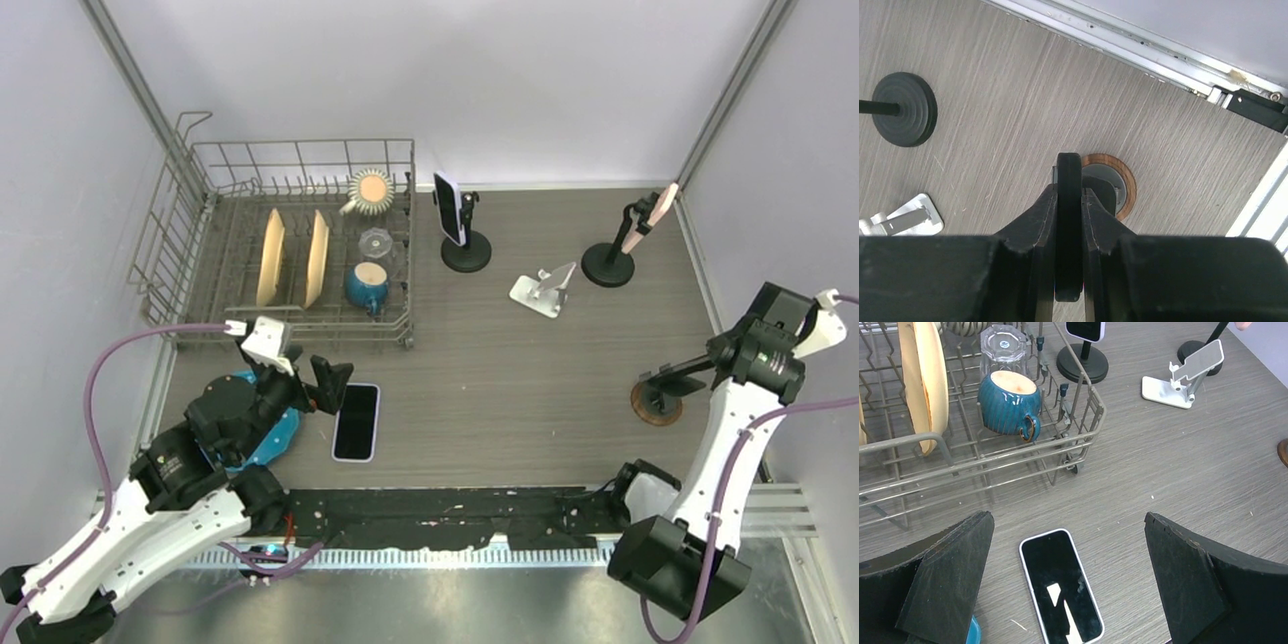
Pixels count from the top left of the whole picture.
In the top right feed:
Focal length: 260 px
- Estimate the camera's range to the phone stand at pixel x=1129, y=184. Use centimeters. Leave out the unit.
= 31.4
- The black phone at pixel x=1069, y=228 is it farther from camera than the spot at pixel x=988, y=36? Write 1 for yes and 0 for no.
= 0
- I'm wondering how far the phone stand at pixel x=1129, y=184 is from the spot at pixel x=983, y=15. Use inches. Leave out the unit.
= 11.8
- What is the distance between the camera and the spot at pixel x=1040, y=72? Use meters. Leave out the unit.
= 0.340
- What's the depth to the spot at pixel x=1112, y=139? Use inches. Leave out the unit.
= 12.8
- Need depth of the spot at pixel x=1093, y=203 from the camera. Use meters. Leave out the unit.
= 0.111
